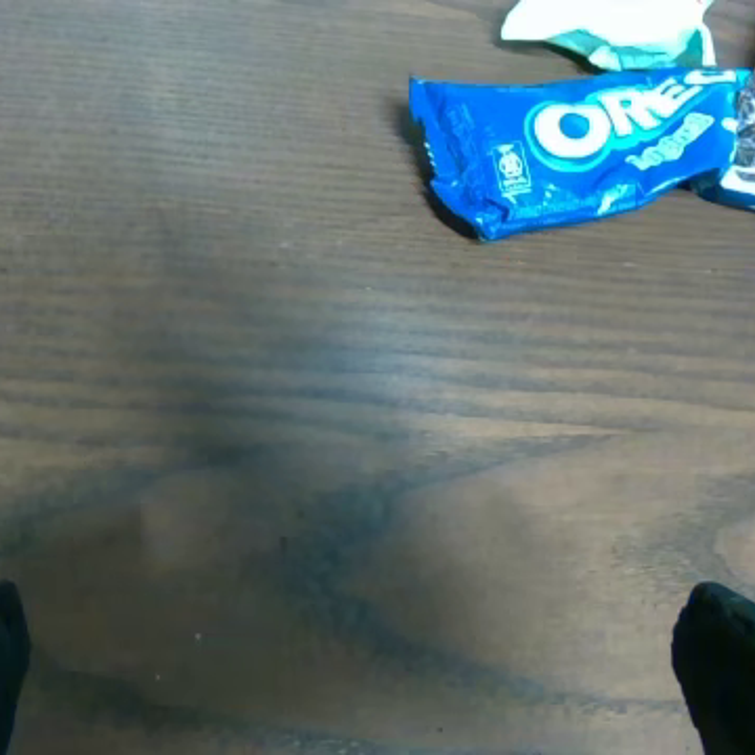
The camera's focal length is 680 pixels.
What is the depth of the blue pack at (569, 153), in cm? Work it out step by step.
Actual size ≈ 10.4 cm
Endpoints: (430, 159), (734, 148)
Apparent size = √((734 − 430)² + (159 − 148)²) = 304 px
Depth = focal length × actual size / apparent size = 680 × 10.4 / 304 = 23.3 cm
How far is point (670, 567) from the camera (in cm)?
19.0
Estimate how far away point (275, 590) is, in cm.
17.0
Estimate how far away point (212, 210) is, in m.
0.213
